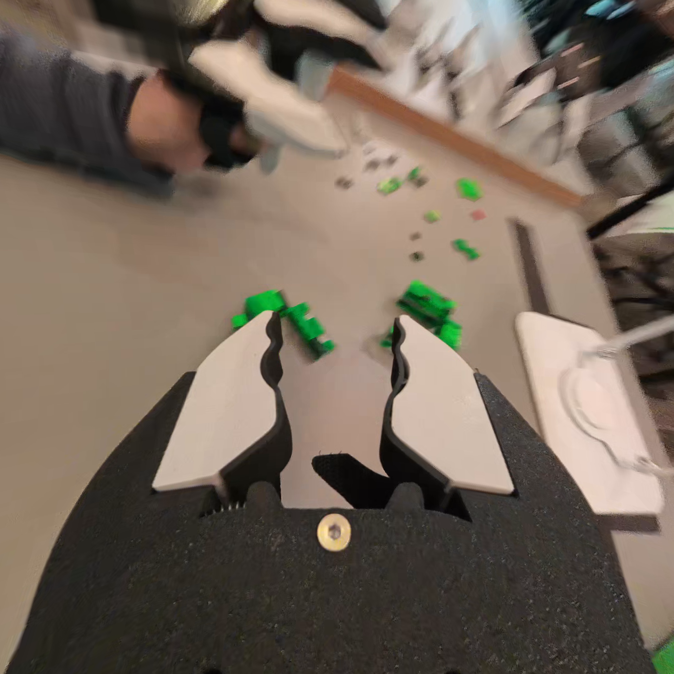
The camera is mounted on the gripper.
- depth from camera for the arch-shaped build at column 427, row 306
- 27.8 centimeters.
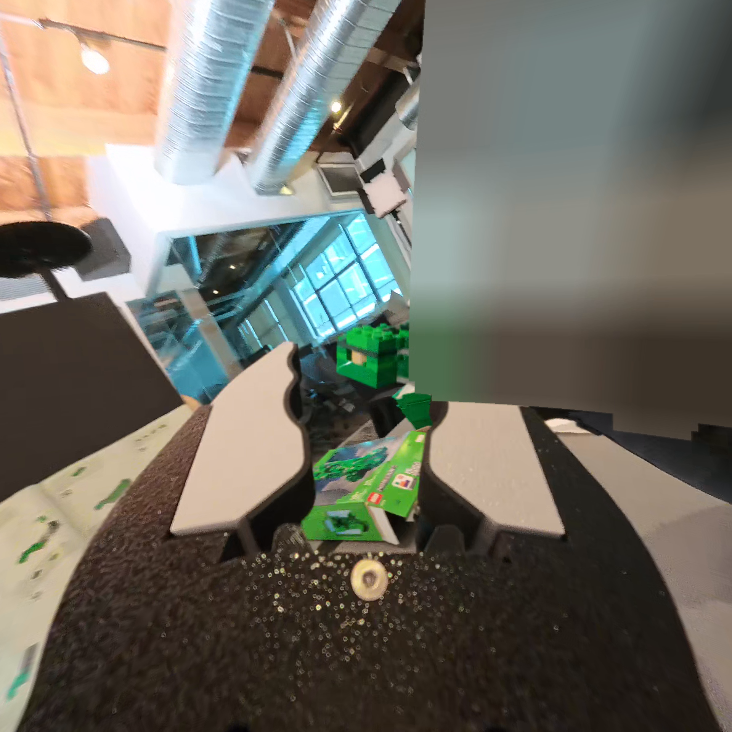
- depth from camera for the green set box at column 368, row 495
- 49.7 centimeters.
